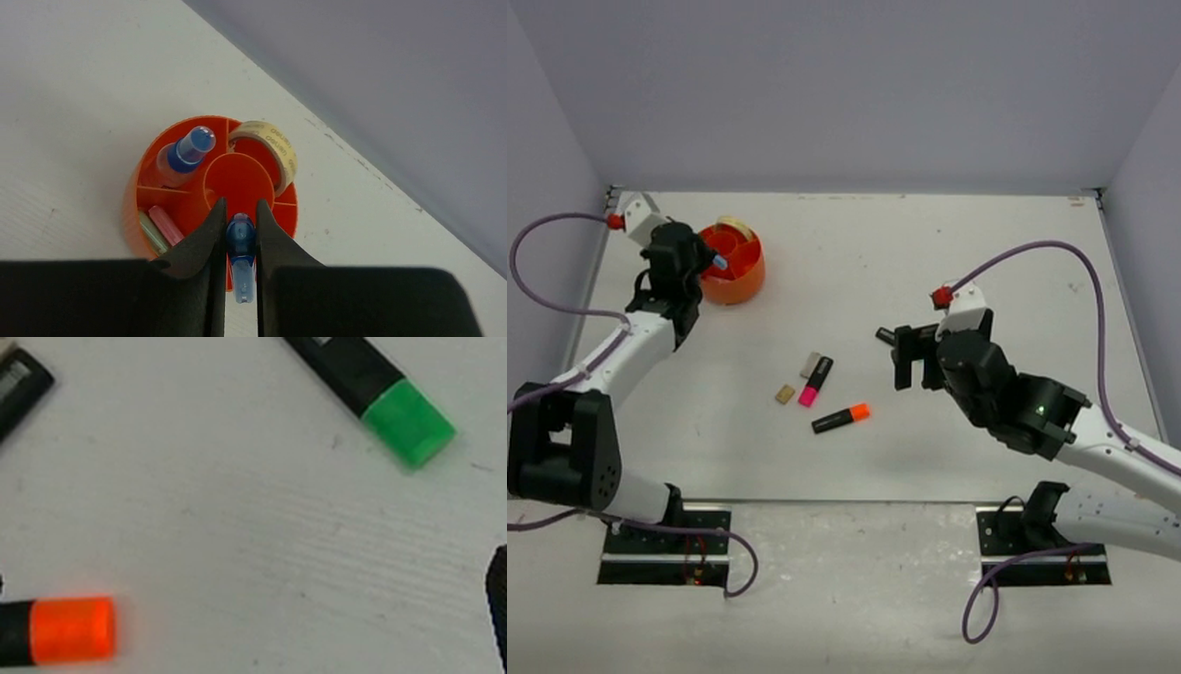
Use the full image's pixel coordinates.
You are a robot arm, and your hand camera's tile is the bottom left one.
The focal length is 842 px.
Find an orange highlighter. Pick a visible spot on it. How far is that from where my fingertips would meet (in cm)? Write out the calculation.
Where the fingertips would meet: at (241, 553), depth: about 14.9 cm
Orange highlighter: at (62, 628), depth: about 34.3 cm
Forward = object depth - fingertip depth = 34.3 - 14.9 = 19.4 cm
Right of the fingertips: about -7.5 cm
Down from the fingertips: about 5.4 cm
Straight-line distance = sqrt(forward^2 + right^2 + down^2) = sqrt(19.4^2 + (-7.5)^2 + 5.4^2) = 21.5 cm
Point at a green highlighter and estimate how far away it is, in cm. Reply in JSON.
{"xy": [361, 374], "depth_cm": 36.0}
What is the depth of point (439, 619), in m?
0.344
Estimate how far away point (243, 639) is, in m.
0.350
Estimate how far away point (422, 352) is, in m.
0.376
